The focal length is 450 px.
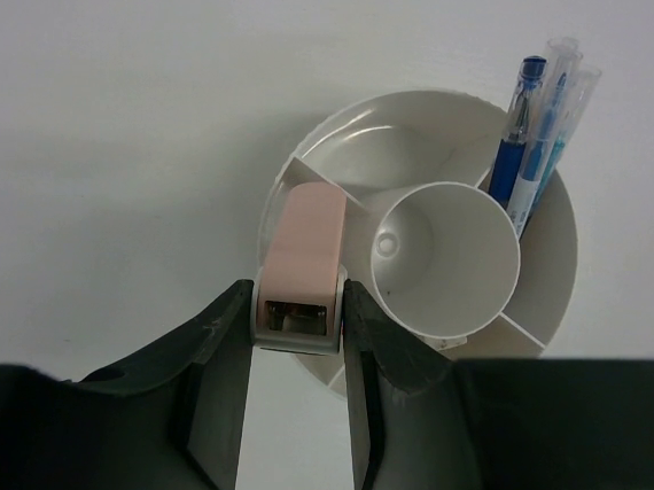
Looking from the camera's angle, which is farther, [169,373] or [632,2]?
[632,2]

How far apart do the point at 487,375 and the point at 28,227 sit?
0.987 feet

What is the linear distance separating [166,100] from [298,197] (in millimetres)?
158

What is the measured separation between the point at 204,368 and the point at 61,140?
0.241 m

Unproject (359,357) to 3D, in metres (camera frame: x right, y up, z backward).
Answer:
(0.006, -0.022, -0.090)

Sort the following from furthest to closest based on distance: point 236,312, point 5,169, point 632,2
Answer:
point 632,2
point 5,169
point 236,312

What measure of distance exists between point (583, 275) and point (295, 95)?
22.8 centimetres

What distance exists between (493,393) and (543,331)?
204 millimetres

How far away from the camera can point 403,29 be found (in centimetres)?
28.4

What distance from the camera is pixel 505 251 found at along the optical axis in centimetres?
18.0

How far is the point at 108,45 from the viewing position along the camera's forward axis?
263mm

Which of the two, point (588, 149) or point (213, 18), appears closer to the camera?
point (213, 18)

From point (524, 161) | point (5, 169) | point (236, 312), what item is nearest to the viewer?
point (236, 312)

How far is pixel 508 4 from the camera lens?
0.291 m

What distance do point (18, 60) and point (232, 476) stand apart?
0.273 m

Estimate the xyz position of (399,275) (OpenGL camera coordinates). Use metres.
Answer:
(0.043, -0.018, -0.270)

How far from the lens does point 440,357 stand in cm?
8.3

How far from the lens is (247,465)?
0.290 m

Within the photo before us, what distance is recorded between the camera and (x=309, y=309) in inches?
5.27

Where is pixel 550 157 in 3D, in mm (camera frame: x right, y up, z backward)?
(92, 36, -187)

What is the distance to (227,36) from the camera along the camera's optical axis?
271 millimetres

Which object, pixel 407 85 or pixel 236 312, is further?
pixel 407 85

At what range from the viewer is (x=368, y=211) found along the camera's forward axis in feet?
0.611
